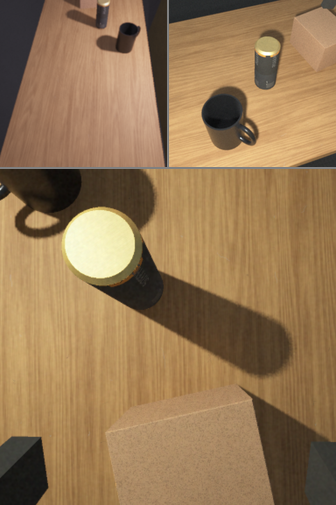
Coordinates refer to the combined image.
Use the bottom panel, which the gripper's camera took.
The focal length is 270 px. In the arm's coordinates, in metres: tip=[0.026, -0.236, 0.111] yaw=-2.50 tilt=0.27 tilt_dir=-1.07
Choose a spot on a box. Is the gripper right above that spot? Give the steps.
Box: at (190, 452)
Going straight down, the gripper lands at: (188, 386)
Error right in the picture ≈ 0.005 m
Error up in the picture ≈ -0.040 m
Picture right, in the arm's axes = (cos(yaw), sin(yaw)) = (cos(-2.50), sin(-2.50)) = (-0.801, -0.598)
Picture up, in the arm's axes = (-sin(yaw), cos(yaw)) = (0.598, -0.801)
Move = error right · picture right + error up · picture up = 0.005 · (-0.801, -0.598) + (-0.040) · (0.598, -0.801) = (-0.028, 0.029) m
New position = tip + move = (0.026, -0.236) + (-0.028, 0.029) = (-0.002, -0.207) m
Length of the move = √((-0.028)² + 0.029²) = 0.040 m
Lined up (within 0.02 m)? 0.040 ≥ 0.02, so no
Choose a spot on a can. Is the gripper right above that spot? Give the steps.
Can: at (112, 257)
Going straight down, the gripper lands at: (188, 386)
Error right in the picture ≈ -0.050 m
Error up in the picture ≈ 0.104 m
Picture right, in the arm's axes = (cos(yaw), sin(yaw)) = (cos(-2.50), sin(-2.50)) = (-0.801, -0.598)
Picture up, in the arm's axes = (-sin(yaw), cos(yaw)) = (0.598, -0.801)
Move = error right · picture right + error up · picture up = -0.050 · (-0.801, -0.598) + 0.104 · (0.598, -0.801) = (0.102, -0.053) m
New position = tip + move = (0.026, -0.236) + (0.102, -0.053) = (0.128, -0.289) m
Length of the move = √(0.102² + (-0.053)²) = 0.115 m
Lined up (within 0.02 m)? 0.115 ≥ 0.02, so no
